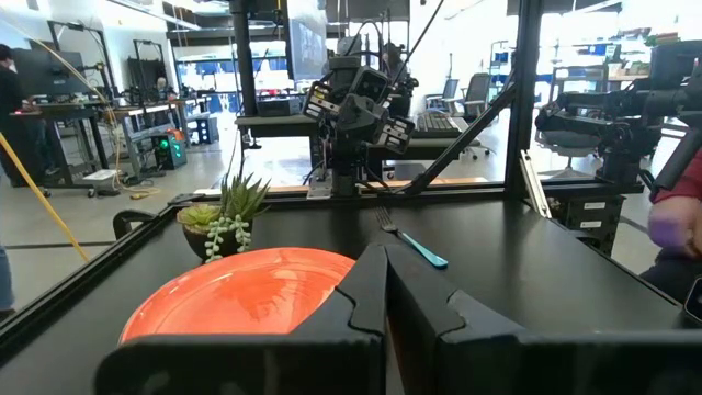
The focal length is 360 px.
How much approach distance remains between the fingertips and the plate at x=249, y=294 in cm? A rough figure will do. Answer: 27 centimeters.
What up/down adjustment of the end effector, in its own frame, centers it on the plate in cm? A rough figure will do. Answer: Down: 20 centimeters.
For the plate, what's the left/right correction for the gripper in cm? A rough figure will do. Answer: Left: 14 centimeters.
